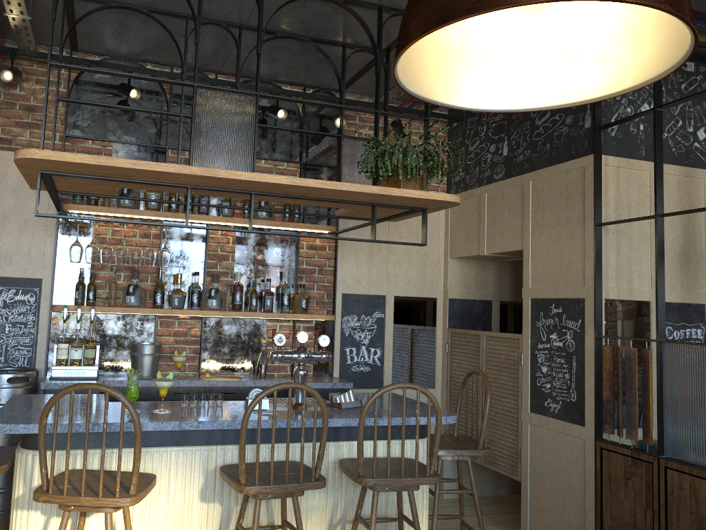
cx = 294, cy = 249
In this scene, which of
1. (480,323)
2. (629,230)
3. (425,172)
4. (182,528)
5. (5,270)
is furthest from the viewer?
(480,323)

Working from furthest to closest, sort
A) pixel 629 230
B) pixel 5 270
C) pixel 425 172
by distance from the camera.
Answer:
pixel 5 270 → pixel 629 230 → pixel 425 172

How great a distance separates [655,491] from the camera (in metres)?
3.15

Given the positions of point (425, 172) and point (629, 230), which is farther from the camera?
point (629, 230)

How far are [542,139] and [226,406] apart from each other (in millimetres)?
2779

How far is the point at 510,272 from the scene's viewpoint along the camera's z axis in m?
5.37

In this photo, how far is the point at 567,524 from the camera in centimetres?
372

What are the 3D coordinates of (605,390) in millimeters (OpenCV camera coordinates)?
(1795, 818, 3511)

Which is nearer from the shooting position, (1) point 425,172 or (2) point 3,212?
(1) point 425,172

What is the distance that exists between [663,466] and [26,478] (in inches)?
123

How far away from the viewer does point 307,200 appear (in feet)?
11.5

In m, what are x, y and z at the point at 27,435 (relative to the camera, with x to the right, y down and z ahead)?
(-1.21, 0.85, 2.76)

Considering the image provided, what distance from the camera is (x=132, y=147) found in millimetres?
4525

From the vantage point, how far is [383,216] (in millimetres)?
3975

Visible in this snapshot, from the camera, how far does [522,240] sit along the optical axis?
4.29 metres

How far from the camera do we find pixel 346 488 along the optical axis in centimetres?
315

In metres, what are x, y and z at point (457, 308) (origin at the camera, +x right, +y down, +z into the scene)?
(1.38, 0.51, 5.18)

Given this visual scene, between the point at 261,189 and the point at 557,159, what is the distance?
6.90ft

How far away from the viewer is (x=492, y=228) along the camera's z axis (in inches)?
182

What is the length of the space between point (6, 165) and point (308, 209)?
2.25 meters

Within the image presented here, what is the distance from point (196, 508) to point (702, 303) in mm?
3356

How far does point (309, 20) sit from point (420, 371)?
9.66 ft

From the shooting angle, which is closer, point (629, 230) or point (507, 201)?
point (629, 230)
